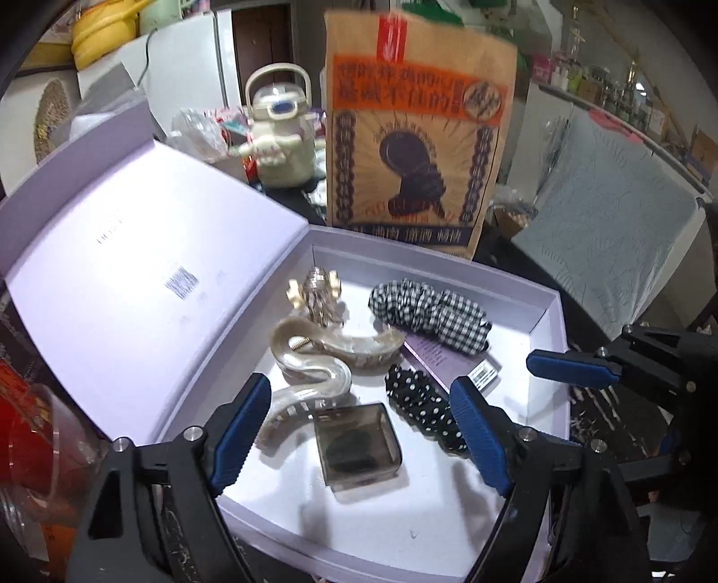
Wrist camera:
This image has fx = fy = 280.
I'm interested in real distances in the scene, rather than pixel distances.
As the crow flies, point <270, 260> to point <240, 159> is one hundred forty-eight millimetres.
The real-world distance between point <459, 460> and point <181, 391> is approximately one hundred eighty-four millimetres.
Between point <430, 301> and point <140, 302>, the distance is two hundred three millimetres.
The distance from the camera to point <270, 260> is one hundred ninety-eight millimetres.
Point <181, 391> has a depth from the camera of one hundred thirty-two millimetres.
